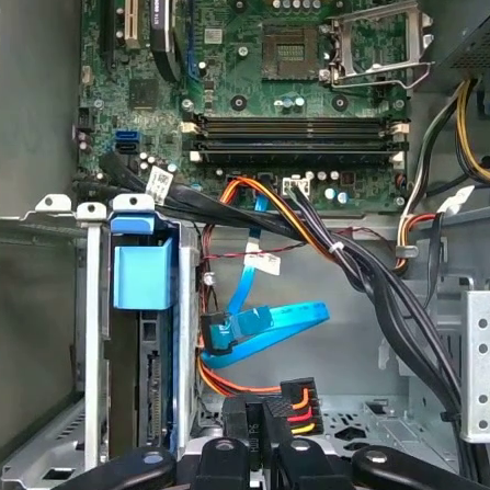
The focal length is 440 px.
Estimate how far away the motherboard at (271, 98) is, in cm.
32.7
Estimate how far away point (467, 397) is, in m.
0.172
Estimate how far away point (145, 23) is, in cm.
32.5
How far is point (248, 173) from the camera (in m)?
0.315
